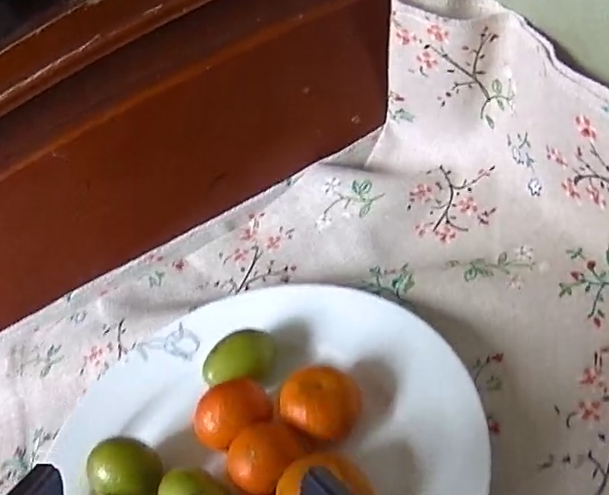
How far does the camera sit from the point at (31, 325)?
14.7 inches
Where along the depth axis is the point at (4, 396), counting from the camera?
13.4 inches
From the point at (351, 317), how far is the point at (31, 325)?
8.3 inches
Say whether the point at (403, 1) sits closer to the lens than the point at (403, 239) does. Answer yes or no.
yes
